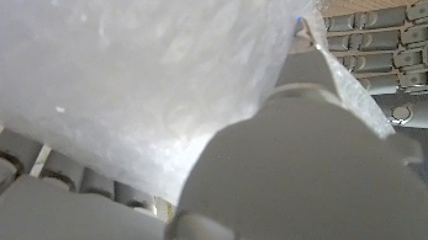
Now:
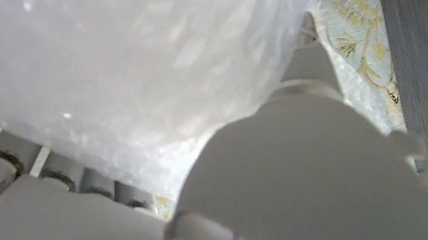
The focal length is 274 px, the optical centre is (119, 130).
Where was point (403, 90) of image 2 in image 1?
hidden
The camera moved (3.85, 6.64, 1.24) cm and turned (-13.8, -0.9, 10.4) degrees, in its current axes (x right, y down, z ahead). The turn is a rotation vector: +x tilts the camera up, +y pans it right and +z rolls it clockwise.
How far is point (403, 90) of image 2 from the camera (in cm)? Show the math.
In image 1: hidden, so can't triangulate
Depth by eye ≈ 132.8 cm
